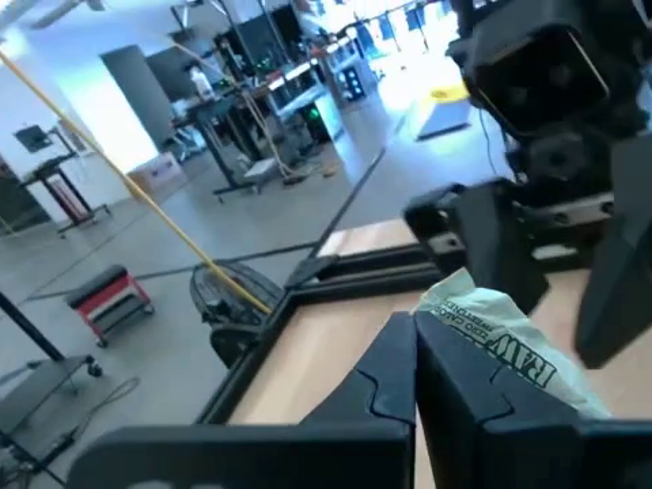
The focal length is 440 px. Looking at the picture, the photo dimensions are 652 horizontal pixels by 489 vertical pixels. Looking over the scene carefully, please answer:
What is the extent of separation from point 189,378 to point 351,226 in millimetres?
1357

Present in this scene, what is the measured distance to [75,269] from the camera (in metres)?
4.70

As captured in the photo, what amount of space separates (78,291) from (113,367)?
0.62m

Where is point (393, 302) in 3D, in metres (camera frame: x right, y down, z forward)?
(0.076, 0.065, 0.489)

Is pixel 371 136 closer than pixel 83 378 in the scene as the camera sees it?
No

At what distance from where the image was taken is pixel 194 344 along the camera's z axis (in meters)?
2.50

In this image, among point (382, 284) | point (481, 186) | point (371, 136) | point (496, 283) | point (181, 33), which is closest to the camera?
point (496, 283)

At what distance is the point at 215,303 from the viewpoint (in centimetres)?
168.6

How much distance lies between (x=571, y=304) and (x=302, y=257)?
8.189ft

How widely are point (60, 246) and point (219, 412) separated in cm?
609.2

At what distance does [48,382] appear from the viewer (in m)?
2.64

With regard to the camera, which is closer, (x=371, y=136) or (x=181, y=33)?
(x=371, y=136)

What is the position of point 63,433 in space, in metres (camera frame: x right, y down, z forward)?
(-1.303, 0.946, 2.298)

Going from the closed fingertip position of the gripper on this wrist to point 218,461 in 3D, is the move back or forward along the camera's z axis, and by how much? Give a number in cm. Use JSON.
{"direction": "back", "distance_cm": 7.2}

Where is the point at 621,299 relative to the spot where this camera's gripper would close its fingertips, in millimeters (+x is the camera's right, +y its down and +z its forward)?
(67, -4, 15)

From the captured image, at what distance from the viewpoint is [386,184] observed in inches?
129.54

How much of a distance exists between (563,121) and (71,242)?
6386mm

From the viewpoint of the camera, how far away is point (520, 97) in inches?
7.05

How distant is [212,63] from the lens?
4.68m

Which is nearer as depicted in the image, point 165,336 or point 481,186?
point 481,186

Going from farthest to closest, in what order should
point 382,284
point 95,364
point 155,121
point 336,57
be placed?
point 155,121
point 336,57
point 95,364
point 382,284

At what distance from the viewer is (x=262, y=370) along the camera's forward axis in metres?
0.49

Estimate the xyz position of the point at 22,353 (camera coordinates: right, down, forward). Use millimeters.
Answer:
(-2049, 743, 3161)

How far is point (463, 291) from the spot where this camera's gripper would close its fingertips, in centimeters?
1.7

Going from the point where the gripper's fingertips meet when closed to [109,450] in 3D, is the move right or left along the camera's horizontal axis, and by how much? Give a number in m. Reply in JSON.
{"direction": "left", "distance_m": 0.038}

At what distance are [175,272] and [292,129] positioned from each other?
7.413 ft

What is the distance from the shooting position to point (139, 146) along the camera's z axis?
6.41 metres
